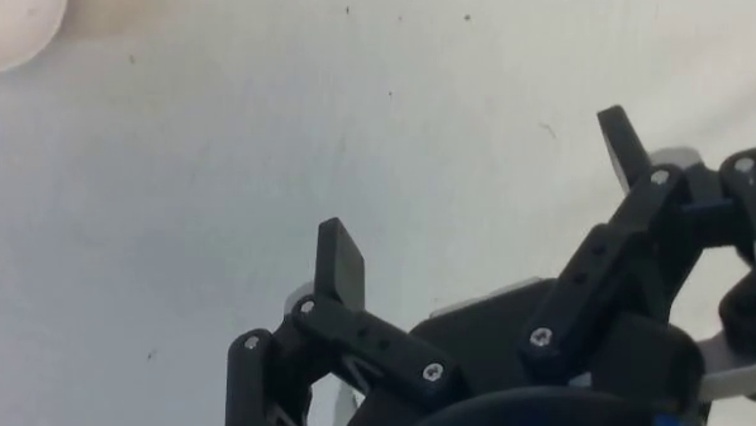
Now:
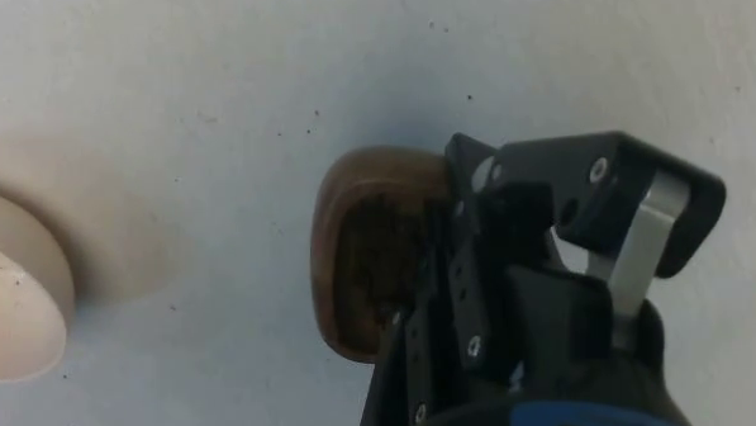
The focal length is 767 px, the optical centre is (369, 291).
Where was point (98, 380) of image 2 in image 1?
[4, 137]
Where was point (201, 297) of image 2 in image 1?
[172, 58]
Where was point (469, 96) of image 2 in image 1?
out of view
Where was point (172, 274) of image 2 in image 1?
[153, 23]
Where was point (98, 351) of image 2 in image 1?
[23, 99]
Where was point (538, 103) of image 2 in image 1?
out of view
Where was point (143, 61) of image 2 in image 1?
out of view
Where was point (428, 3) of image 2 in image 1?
out of view
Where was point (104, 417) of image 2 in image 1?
out of view
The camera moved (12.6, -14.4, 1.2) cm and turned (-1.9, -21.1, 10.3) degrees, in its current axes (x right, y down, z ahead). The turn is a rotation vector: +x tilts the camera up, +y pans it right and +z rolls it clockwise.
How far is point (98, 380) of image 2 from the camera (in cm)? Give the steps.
In image 1: (4, 137)
Lens distortion: small
Corrected for the turn = (4, 137) rotated by (1.9, 21.1, -10.3) degrees = (287, 165)
Shift in y = 165 - 380 = -215 px
Pixels from centre = 165 - 291 = -126 px
Depth = (focal length * move down - pixels from centre * move ahead) / shift = (767 * (-14.4) - (-126) * 1.2) / (-215) = (-11044.8 - (-151.2)) / (-215) = -10893.6 / (-215) = 50.7 cm
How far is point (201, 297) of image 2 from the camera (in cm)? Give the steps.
In image 1: (172, 58)
Lens distortion: small
Corrected for the turn = (172, 58) rotated by (1.9, 21.1, -10.3) degrees = (417, 51)
Shift in y = 51 - 297 = -246 px
Pixels from centre = 51 - 291 = -240 px
Depth = (focal length * move down - pixels from centre * move ahead) / shift = (767 * (-14.4) - (-240) * 1.2) / (-246) = (-11044.8 - (-288)) / (-246) = -10756.8 / (-246) = 43.7 cm
